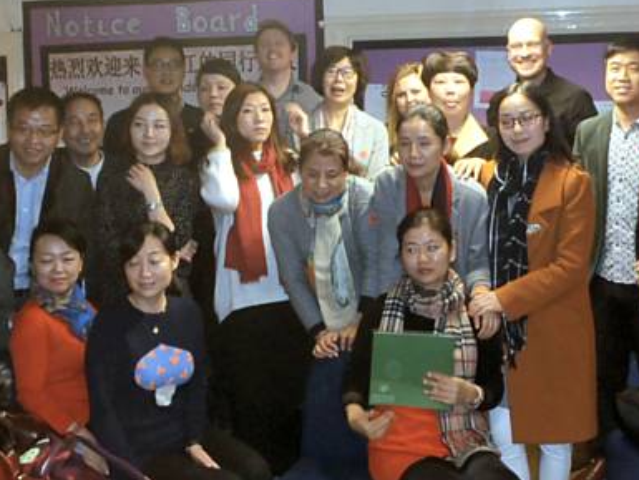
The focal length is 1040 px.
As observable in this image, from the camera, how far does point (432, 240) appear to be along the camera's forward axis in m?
3.21

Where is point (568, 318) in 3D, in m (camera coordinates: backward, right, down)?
(-3.37, 0.80, 0.25)

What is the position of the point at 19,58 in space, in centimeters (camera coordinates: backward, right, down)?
(-540, -156, -94)

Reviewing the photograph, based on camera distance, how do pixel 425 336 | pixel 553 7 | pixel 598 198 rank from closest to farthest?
pixel 425 336 < pixel 598 198 < pixel 553 7

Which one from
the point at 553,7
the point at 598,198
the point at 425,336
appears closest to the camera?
the point at 425,336

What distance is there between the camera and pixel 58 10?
535cm

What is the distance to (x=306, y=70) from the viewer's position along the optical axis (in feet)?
16.6

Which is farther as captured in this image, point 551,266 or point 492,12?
point 492,12

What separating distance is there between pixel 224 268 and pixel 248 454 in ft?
2.60

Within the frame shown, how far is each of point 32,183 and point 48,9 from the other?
1.65m

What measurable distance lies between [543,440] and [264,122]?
154 cm

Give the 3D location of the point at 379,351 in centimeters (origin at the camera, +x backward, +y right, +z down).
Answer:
(-318, 18, 34)

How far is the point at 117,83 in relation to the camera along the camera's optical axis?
17.3 ft

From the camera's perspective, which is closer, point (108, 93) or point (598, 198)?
point (598, 198)

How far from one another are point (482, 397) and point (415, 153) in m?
0.84

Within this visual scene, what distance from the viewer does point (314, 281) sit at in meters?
3.63

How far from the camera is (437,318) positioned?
3.27m

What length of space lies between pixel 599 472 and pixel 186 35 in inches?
112

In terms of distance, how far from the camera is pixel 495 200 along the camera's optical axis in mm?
3487

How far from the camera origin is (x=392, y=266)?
3.54 meters

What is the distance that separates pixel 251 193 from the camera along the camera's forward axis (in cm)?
395

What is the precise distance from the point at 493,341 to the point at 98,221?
5.31 feet

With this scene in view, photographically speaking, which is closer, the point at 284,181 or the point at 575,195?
the point at 575,195
